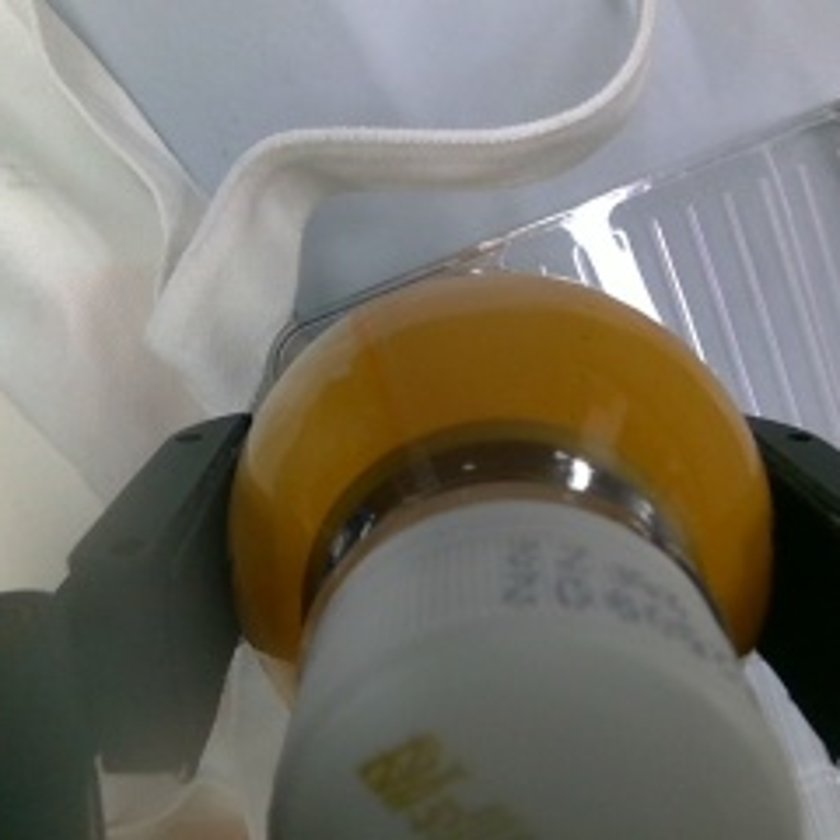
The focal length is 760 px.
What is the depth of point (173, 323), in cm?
13.8
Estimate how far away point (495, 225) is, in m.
0.211
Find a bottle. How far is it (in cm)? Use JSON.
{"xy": [502, 519], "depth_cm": 6.3}
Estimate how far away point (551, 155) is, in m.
0.163
